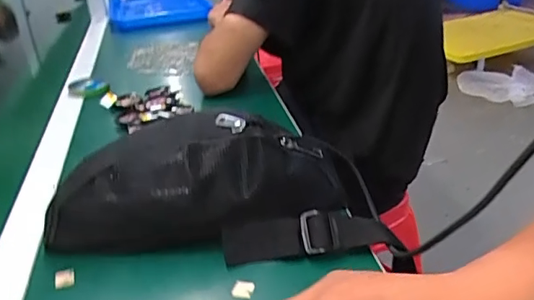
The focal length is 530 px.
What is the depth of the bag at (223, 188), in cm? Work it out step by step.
Edge pixels: (46, 217), (405, 248)
Real size ≈ 34.1 cm
Size in pixels = sqrt((405 - 46)^2 + (248 - 217)^2) = 360 px
Depth = focal length * real size / size in pixels = 530 * 34.1 / 360 = 50.2 cm
